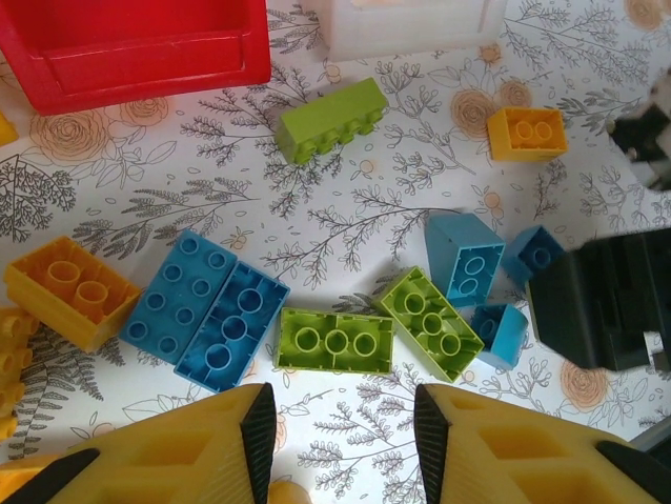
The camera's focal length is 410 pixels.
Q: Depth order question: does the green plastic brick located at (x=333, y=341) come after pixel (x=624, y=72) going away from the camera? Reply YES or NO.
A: NO
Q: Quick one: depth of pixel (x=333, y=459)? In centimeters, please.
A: approximately 23.1 cm
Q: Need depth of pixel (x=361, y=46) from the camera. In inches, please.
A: approximately 9.6 in
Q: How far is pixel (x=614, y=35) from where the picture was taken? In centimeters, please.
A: approximately 34.6 cm
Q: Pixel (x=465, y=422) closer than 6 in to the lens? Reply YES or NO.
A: YES
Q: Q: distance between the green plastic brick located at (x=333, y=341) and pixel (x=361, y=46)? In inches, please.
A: approximately 6.9 in
